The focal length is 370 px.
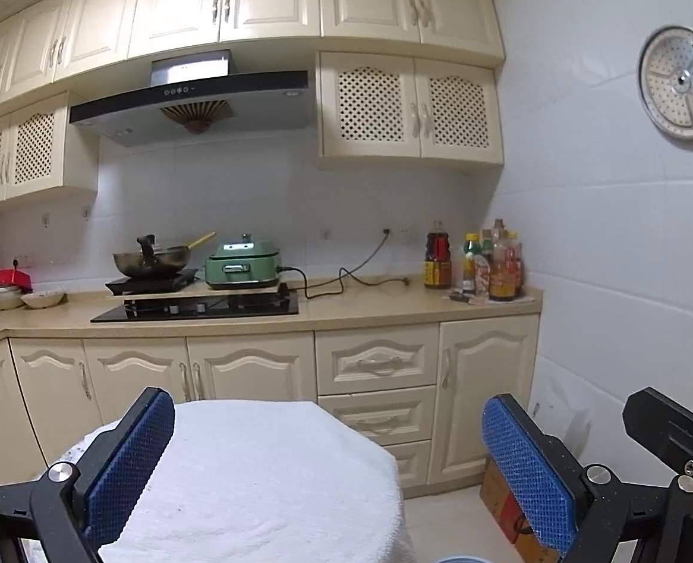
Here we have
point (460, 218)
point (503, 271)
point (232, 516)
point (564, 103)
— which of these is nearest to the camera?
point (232, 516)

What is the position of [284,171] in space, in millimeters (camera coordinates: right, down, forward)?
(-260, -467, 1537)

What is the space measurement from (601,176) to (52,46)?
2.05 metres

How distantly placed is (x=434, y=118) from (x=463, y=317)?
2.419 feet

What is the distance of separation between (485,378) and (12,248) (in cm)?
227.2

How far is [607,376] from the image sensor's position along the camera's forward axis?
0.87 m

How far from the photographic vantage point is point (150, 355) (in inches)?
40.43

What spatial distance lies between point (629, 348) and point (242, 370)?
111.8 centimetres

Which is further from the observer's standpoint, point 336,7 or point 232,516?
point 336,7

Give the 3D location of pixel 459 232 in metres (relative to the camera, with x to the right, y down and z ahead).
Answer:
(0.525, -0.223, 1.682)

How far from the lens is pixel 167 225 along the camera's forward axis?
4.934 ft

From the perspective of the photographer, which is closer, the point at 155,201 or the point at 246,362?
the point at 246,362

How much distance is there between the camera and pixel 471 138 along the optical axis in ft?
4.36

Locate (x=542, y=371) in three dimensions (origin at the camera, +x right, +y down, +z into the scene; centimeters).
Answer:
(70.9, 32.3, 119.7)

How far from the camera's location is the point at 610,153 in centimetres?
81.5

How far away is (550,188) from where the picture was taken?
1112 millimetres

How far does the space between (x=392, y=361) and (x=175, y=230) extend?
1.06 meters

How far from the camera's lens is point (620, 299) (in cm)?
83.1

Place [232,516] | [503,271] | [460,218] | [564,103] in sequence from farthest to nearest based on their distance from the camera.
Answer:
[460,218], [503,271], [564,103], [232,516]

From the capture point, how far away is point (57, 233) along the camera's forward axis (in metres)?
1.42

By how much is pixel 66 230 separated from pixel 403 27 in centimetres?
172.7

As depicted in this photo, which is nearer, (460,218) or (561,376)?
(561,376)

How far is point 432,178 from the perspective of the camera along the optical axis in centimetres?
162.8
